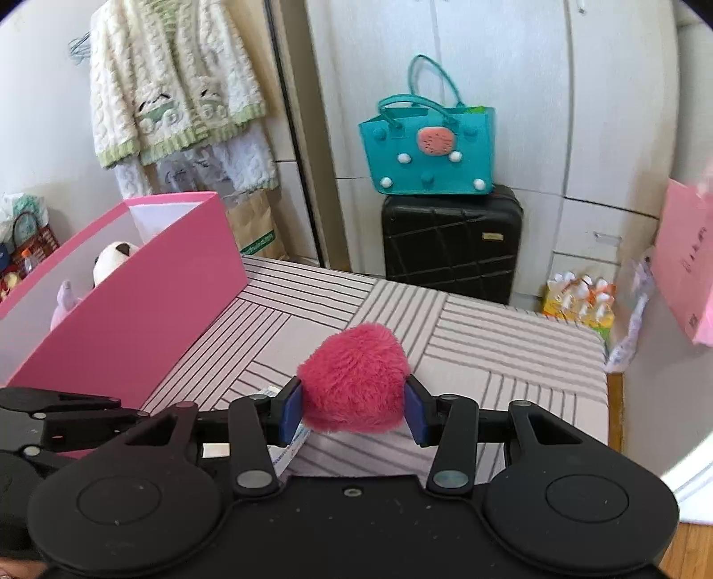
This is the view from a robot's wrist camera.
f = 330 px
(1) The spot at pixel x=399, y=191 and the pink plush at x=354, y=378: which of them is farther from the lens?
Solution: Checking the spot at pixel x=399, y=191 against the pink plush at x=354, y=378, the farther from the camera turns out to be the spot at pixel x=399, y=191.
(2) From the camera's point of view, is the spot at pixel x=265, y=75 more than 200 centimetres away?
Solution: No
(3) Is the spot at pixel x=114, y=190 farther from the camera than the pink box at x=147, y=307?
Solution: Yes
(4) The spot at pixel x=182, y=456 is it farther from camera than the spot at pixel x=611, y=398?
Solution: No
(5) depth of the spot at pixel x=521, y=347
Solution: The range from the camera to the spot at pixel x=521, y=347 is 24.1 centimetres.
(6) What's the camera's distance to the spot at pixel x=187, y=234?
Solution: From the lens, the spot at pixel x=187, y=234 is about 25.9 centimetres away.
